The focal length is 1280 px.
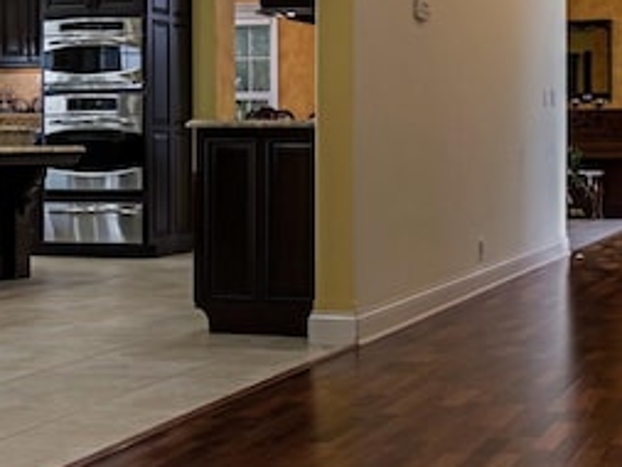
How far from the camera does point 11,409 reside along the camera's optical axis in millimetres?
4193

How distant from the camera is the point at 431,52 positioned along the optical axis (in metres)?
6.19

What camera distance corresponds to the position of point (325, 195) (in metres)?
5.26

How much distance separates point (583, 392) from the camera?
4238 mm

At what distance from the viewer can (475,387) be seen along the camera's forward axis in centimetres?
439

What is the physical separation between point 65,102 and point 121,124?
49 cm

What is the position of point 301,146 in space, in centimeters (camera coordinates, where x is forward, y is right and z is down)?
(541, -4, -37)

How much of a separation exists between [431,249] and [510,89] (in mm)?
1870

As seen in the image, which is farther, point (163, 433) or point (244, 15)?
point (244, 15)

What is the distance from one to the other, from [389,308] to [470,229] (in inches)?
54.3

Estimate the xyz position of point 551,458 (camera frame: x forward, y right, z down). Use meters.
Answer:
(3.38, 0.64, 0.60)

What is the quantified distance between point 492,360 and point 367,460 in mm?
1582

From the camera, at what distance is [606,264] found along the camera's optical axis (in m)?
8.26

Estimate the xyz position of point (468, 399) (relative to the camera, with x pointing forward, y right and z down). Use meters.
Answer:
(4.18, 0.52, 0.54)

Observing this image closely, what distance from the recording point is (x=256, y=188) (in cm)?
552

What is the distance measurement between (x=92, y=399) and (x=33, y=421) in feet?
1.12

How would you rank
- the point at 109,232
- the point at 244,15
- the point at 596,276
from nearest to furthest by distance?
1. the point at 596,276
2. the point at 109,232
3. the point at 244,15

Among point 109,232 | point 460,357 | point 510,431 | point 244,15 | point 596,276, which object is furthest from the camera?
point 244,15

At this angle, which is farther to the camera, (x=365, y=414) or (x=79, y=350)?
(x=79, y=350)

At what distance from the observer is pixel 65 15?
9.66 m

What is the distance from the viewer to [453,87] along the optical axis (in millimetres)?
6543

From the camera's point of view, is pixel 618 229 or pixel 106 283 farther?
pixel 618 229

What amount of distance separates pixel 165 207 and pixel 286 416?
5.78m
